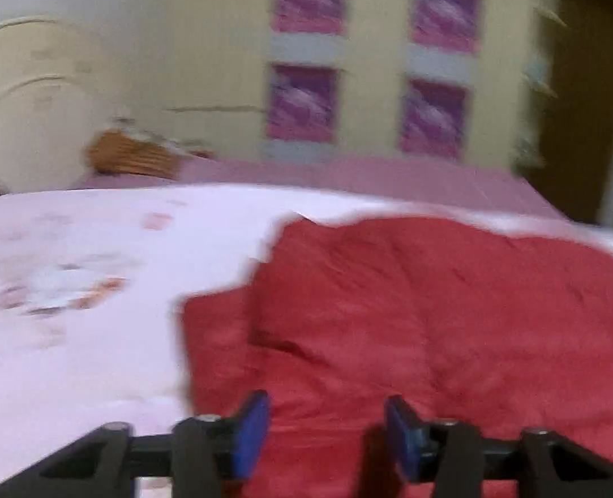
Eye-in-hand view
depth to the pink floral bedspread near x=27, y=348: 0.22 m.
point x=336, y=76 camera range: 2.25 m.
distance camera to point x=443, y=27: 2.07 m.
